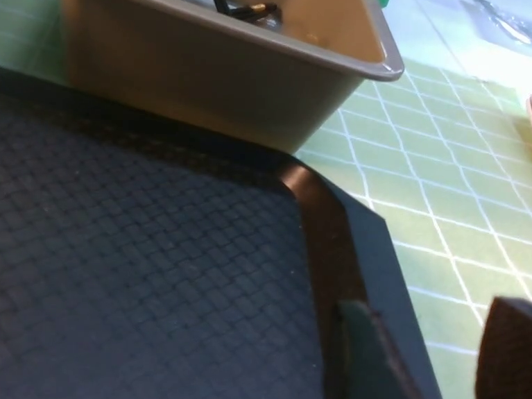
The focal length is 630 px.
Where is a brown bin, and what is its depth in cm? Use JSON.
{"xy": [195, 58], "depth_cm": 37.4}
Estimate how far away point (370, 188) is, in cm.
42.2
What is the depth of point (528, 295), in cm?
36.8
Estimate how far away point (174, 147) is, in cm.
39.2
